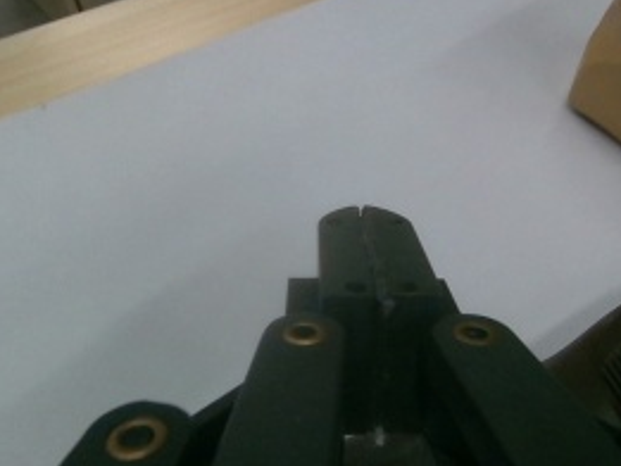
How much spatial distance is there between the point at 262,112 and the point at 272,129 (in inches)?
0.44

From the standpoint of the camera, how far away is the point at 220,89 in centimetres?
22.6

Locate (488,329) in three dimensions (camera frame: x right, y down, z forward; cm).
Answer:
(2.4, 1.3, 7.1)

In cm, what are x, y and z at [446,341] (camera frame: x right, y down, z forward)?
(1.8, 1.4, 6.9)

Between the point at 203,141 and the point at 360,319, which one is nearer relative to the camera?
the point at 360,319

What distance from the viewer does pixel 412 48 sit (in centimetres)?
24.8

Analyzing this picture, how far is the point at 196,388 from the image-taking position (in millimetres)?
148

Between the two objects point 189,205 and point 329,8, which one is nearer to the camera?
point 189,205

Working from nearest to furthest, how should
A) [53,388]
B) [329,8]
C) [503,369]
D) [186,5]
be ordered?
[503,369] → [53,388] → [329,8] → [186,5]

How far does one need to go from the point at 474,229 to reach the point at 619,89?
0.080 meters

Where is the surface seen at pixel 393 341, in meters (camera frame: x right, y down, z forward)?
(0.013, 0.016, 0.079)

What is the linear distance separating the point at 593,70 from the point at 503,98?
3.7 cm

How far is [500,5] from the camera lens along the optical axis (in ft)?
0.890

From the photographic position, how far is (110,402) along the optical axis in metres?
0.145

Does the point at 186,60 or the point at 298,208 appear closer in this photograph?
the point at 298,208

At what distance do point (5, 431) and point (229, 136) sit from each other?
126 millimetres

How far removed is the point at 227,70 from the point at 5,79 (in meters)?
0.123

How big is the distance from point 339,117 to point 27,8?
1.554 meters

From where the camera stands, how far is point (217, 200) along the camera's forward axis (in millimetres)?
189

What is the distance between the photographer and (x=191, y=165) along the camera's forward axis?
19.9cm

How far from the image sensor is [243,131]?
0.211m

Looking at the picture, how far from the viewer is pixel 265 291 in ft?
0.551

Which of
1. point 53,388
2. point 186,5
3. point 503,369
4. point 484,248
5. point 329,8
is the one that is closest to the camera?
point 503,369
